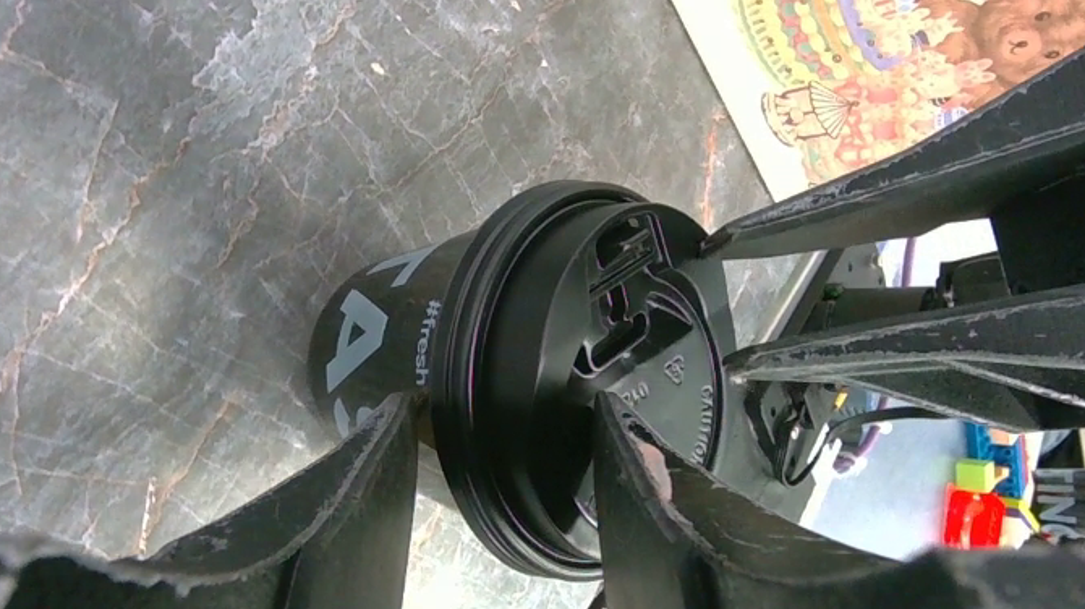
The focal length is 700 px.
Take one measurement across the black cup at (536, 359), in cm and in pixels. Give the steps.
Actual size ≈ 7.8 cm
Opposite edges: (431, 494), (658, 205)
Apparent size = √((658 - 431)² + (494 - 205)²) = 367 px
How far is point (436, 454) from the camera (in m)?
0.134
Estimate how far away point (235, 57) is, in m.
0.195
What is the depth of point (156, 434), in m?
0.180
